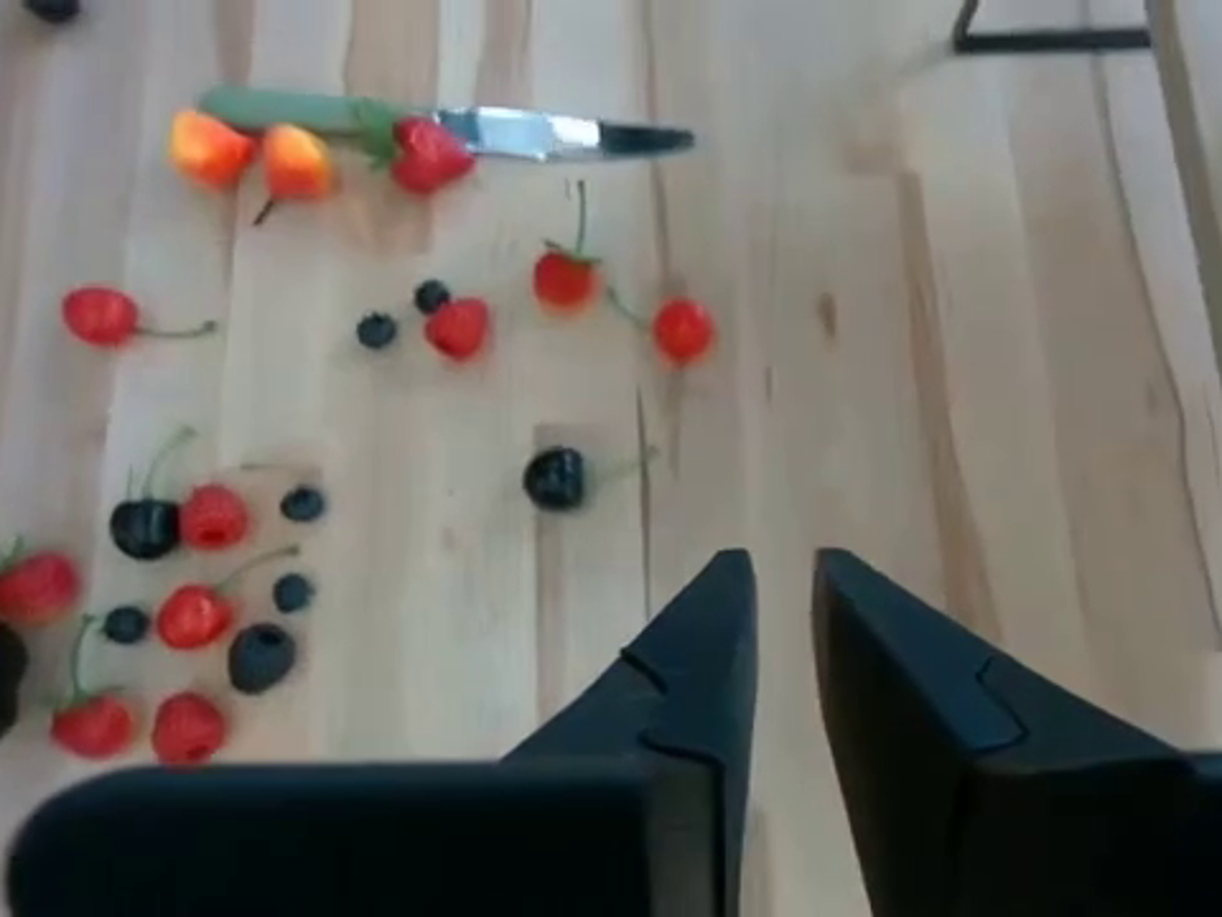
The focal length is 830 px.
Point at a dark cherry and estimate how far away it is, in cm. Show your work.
Pixel: (558, 469)
Endpoints: (523, 478), (586, 478)
Size in pixels = 586 - 523 = 63 px
True size: about 2.5 cm
Distance from the camera = focal length * true size / size in pixels = 830 * 2.5 / 63 = 32.9 cm
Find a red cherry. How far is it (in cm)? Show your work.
Pixel: (683, 327)
Endpoints: (661, 351), (705, 308)
Size in pixels = sqrt((705 - 661)^2 + (351 - 308)^2) = 62 px
True size: about 2.5 cm
Distance from the camera = focal length * true size / size in pixels = 830 * 2.5 / 62 = 33.5 cm
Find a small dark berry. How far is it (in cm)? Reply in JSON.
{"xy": [128, 620], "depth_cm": 31.5}
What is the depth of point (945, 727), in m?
0.066
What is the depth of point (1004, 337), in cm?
35.9
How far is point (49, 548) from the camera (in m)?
0.327
